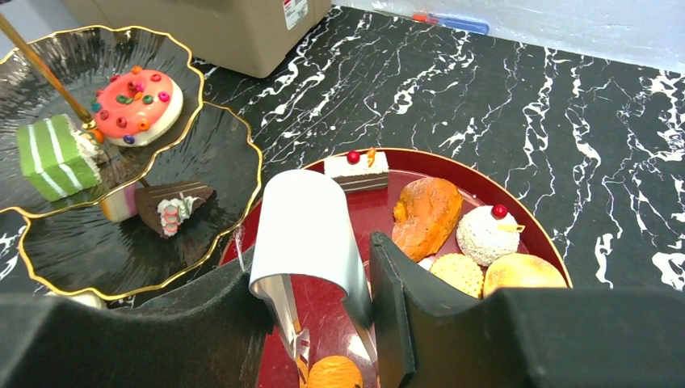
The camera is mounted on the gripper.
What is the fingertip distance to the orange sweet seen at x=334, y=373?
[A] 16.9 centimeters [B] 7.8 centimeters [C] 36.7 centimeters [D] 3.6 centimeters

[A]

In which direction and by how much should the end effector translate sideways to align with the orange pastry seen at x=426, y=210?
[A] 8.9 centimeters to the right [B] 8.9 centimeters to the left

[A]

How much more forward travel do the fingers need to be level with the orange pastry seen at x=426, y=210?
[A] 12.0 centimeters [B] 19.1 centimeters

[A]

